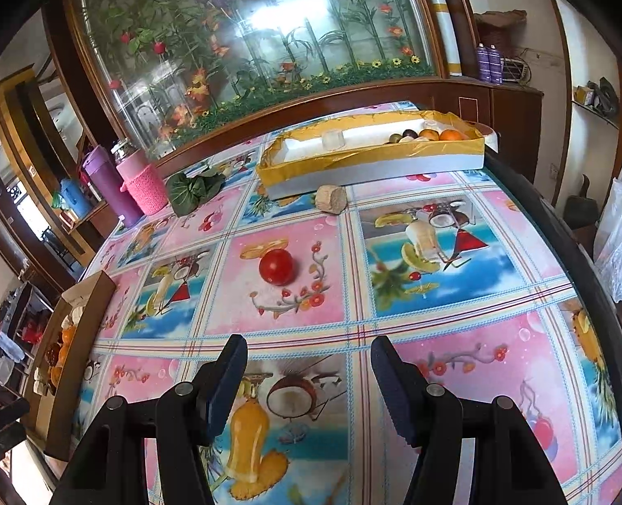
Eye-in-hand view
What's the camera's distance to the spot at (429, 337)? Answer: 0.143 m or so.
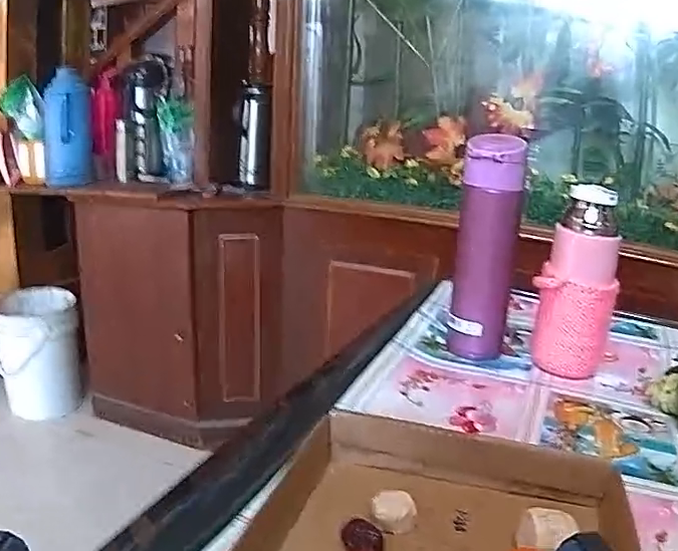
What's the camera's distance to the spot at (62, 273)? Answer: 2.094 m or so.
